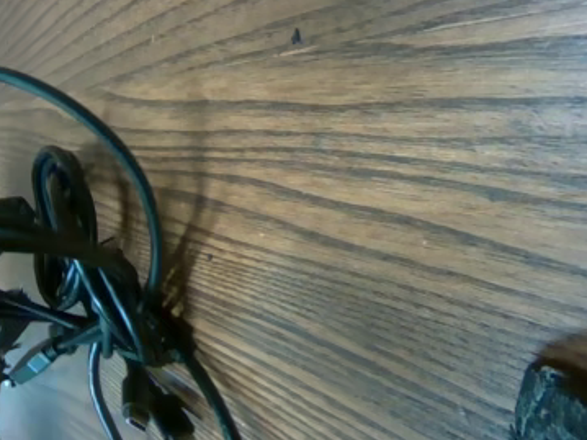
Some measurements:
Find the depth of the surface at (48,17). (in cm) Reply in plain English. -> From the look of it, the surface at (48,17) is 23.2 cm from the camera.
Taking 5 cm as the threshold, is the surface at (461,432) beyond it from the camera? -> Yes
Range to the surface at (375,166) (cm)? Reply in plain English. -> The camera is separated from the surface at (375,166) by 11.6 cm.
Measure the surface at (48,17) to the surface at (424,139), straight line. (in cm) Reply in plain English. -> The vector from the surface at (48,17) to the surface at (424,139) has a length of 20.2 cm.
